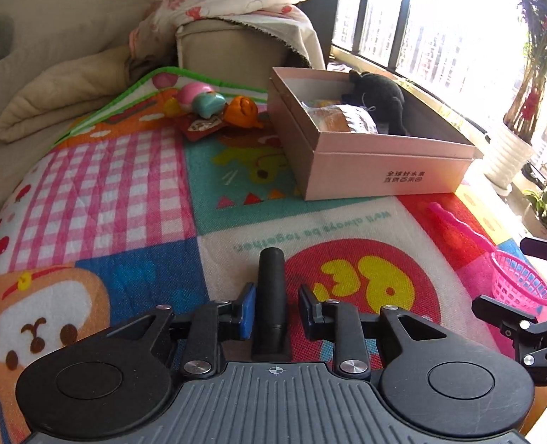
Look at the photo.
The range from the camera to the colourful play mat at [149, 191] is 9.0 in.
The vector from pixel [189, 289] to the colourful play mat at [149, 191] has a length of 4.5 in.
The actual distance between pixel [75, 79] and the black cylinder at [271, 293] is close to 26.2 in.
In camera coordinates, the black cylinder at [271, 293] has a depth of 5.6 in.
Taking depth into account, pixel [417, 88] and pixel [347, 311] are 100.6 in apart.
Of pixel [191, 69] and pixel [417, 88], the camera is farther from pixel [417, 88].
